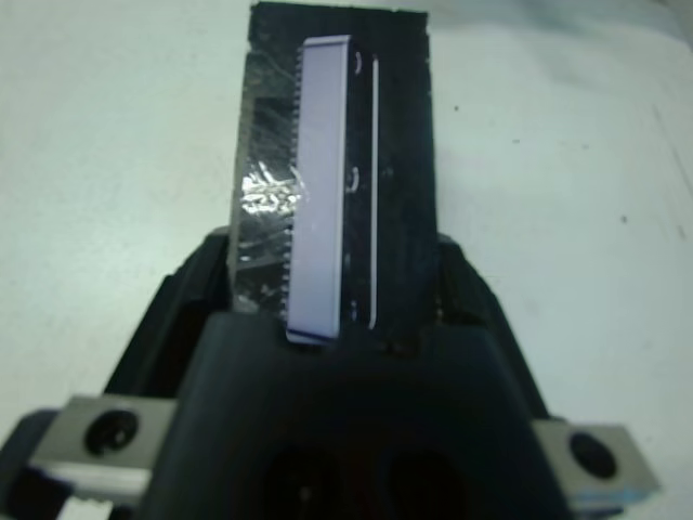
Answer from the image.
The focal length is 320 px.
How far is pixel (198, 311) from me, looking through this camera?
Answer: 3.0 in
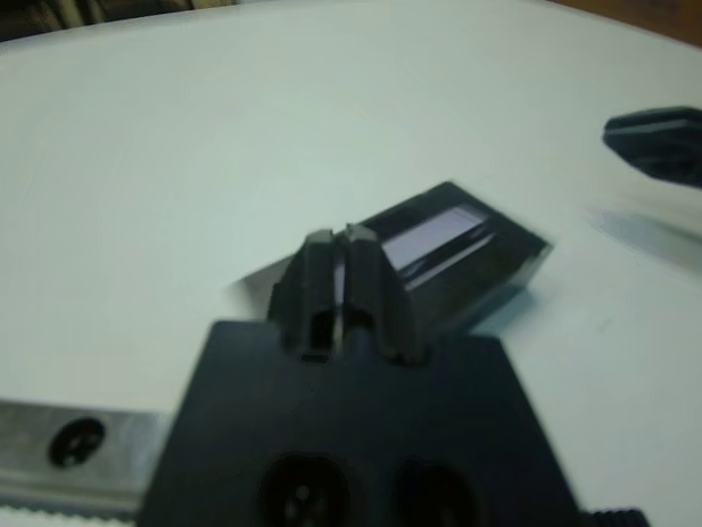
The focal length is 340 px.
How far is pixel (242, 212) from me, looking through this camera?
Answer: 7.0 in
